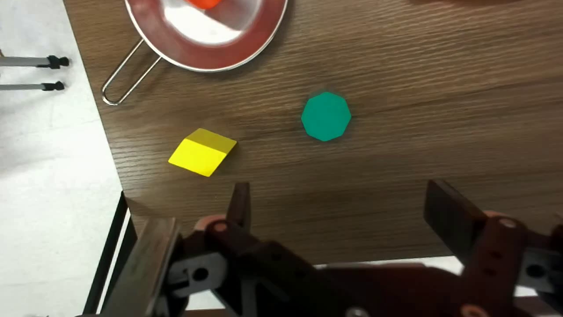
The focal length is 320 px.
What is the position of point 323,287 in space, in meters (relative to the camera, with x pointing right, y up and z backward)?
(0.010, -0.031, -0.078)

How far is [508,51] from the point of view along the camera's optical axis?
274 mm

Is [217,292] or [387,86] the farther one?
[387,86]

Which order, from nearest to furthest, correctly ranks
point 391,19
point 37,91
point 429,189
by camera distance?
point 429,189 < point 391,19 < point 37,91

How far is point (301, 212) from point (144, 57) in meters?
0.217

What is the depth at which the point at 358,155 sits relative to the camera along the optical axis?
0.317 m

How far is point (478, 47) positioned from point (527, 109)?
7.3cm

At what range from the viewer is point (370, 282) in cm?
8.9

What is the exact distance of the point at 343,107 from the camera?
259mm

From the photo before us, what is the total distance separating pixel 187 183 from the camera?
0.344 metres

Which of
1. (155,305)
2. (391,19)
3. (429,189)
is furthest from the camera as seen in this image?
(391,19)

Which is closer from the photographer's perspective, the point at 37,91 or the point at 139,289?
the point at 139,289

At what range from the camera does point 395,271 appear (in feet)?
0.311

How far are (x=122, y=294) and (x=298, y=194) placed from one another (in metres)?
0.261

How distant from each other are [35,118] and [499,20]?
1.328m

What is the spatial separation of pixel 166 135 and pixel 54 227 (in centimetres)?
122.0

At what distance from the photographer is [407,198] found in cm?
32.7

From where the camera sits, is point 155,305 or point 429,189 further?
point 429,189

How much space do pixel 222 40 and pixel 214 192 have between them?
153 millimetres

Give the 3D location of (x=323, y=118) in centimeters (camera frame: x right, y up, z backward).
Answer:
(3.4, 3.4, -26.6)

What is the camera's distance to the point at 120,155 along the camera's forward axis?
338 millimetres

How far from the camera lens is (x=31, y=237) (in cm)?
126.9

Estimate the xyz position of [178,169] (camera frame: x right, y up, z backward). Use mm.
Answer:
(-108, -10, -340)
